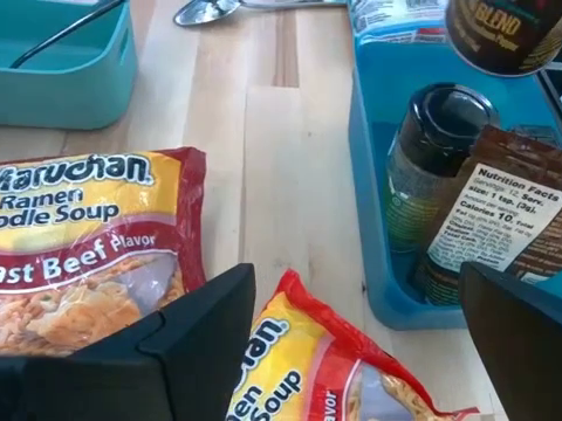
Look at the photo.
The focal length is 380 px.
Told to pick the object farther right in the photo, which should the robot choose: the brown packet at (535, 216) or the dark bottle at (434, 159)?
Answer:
The brown packet
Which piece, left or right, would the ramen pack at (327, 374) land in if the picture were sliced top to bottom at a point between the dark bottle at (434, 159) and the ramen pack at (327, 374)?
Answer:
Left
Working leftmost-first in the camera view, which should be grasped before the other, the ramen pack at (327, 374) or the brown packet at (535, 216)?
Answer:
The ramen pack
